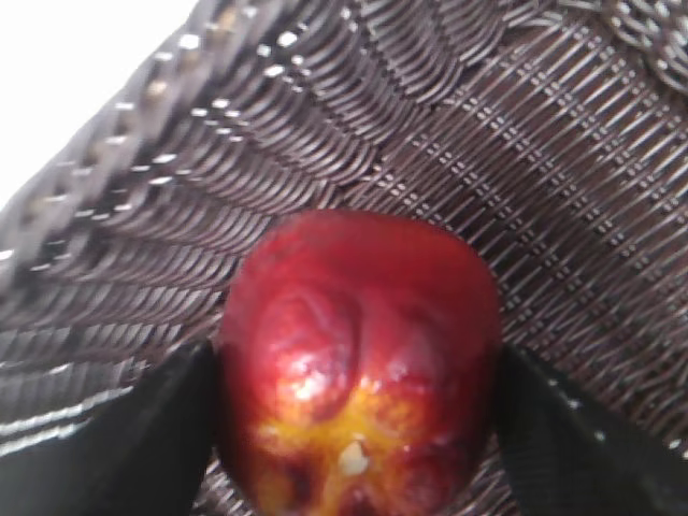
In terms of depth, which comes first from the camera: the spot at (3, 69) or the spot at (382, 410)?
the spot at (382, 410)
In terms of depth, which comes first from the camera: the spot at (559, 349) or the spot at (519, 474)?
the spot at (519, 474)
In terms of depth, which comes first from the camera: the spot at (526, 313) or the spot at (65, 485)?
the spot at (65, 485)
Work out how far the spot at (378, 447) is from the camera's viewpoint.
about 3.8 inches
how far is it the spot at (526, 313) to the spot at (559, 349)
about 0.7 inches
